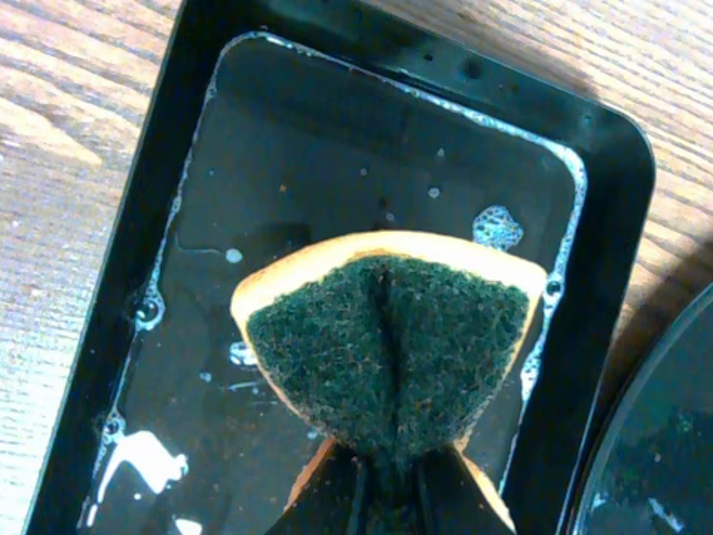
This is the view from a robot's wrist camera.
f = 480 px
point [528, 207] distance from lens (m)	0.217
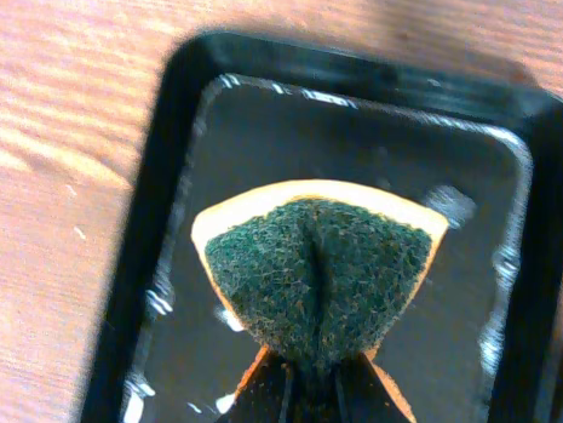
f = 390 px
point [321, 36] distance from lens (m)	0.211
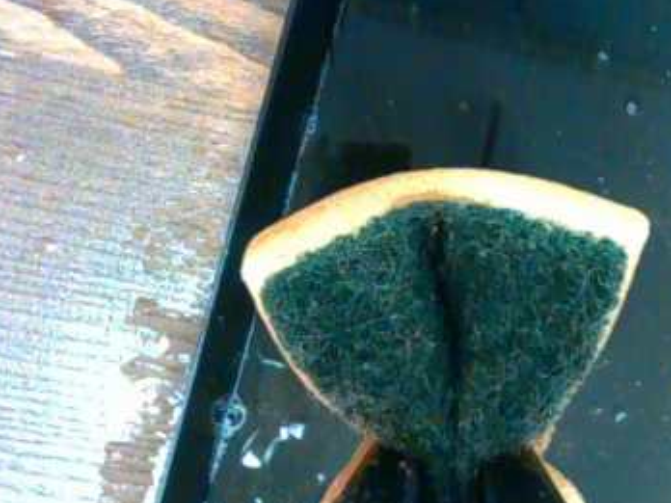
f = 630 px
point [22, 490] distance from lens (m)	0.204
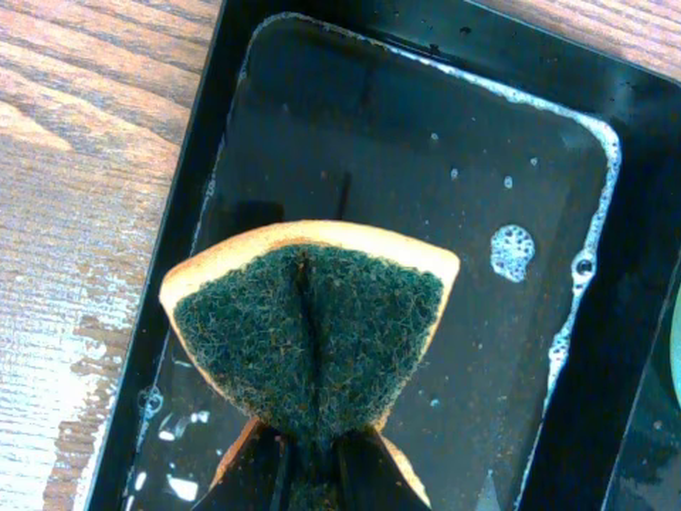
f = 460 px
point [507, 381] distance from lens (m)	0.212
